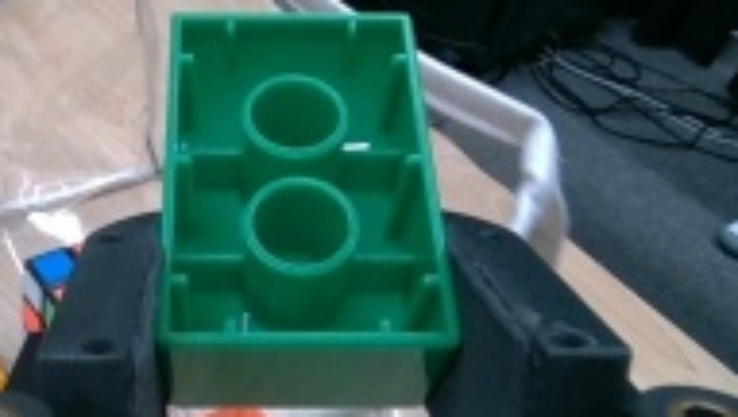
- the green toy brick @ x=299, y=210 camera depth: 9 centimeters.
- sensor-to-spot at pixel x=709, y=137 distance: 189 centimeters.
- camera range to the spot at pixel x=32, y=233: 40 centimeters.
